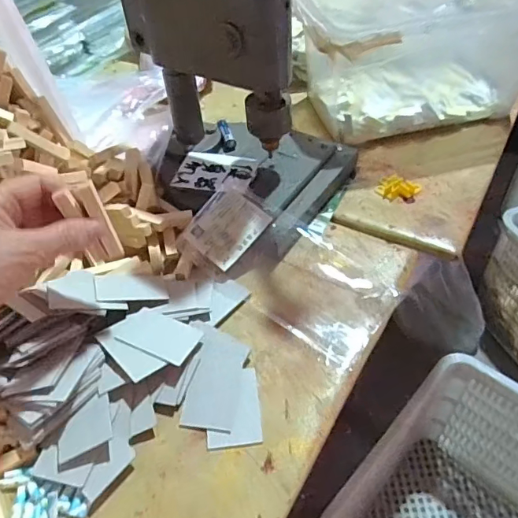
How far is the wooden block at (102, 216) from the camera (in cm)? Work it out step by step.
Edges: (84, 182), (116, 259)
True span: about 6.1 cm
Apparent span = sqrt((116 - 84)^2 + (259 - 182)^2) = 83 px
Focal length: about 480 px
Distance = focal length * true span / apparent span = 480 * 6.1 / 83 = 35.3 cm
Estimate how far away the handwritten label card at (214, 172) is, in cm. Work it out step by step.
Edges: (178, 168), (254, 177)
True span: about 8.0 cm
Apparent span = sqrt((254 - 178)^2 + (177 - 168)^2) = 77 px
Distance = focal length * true span / apparent span = 480 * 8.0 / 77 = 49.9 cm
